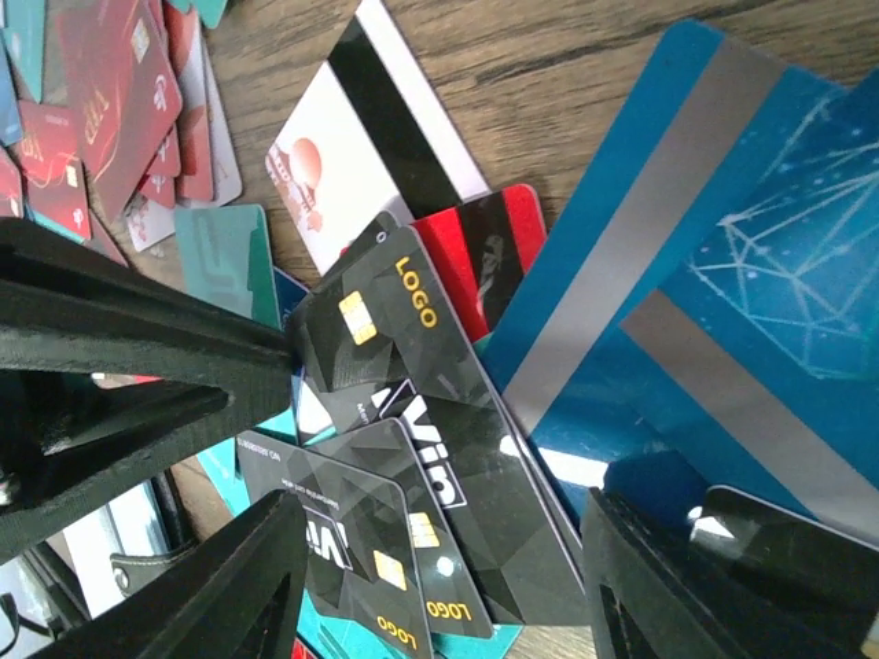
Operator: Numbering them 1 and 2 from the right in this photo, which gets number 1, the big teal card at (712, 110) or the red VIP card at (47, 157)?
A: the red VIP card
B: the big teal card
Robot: B
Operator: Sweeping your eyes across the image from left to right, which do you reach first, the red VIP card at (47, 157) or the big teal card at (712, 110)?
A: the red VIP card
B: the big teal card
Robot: A
